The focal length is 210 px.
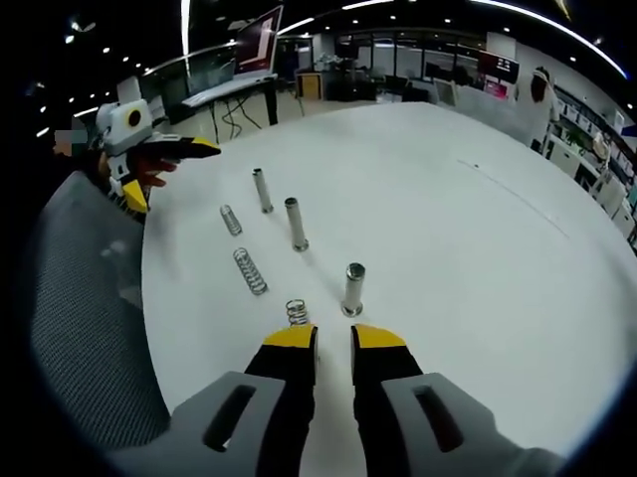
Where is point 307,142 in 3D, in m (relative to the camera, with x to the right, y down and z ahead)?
(-0.043, -0.200, 0.423)

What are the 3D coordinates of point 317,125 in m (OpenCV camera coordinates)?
(-0.026, -0.295, 0.514)

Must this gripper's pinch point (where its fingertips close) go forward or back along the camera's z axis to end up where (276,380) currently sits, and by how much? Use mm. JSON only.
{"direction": "back", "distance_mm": 67}

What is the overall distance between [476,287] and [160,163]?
44.1cm

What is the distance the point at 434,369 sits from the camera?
12.0cm

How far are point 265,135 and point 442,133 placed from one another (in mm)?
492

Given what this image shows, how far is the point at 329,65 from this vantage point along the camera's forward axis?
3.542 meters

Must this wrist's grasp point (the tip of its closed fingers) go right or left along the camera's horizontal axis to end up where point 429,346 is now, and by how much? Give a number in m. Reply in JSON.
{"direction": "right", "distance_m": 0.076}

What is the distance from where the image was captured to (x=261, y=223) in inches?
9.69

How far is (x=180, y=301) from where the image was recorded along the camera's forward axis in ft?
0.559

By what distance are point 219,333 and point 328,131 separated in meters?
0.479

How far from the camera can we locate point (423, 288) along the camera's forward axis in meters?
0.172

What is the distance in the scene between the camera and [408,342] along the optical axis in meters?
0.139

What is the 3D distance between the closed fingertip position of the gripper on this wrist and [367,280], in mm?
70

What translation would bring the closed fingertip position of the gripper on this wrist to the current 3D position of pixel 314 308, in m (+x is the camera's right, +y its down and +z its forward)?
(-0.015, -0.001, 0.042)

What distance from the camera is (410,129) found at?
489 mm

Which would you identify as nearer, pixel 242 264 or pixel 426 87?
pixel 242 264

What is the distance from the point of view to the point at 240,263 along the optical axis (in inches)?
7.89

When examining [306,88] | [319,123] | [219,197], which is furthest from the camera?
[306,88]

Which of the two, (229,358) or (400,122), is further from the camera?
(400,122)

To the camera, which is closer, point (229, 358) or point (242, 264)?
point (229, 358)

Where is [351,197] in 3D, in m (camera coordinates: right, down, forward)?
(0.033, -0.050, 0.272)

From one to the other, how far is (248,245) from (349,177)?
0.180 m

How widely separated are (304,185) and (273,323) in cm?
20.2

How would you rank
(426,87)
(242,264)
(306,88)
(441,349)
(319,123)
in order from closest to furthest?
(441,349)
(242,264)
(319,123)
(426,87)
(306,88)

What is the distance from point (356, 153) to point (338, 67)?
187.22 inches

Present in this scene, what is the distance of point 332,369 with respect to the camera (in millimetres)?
130
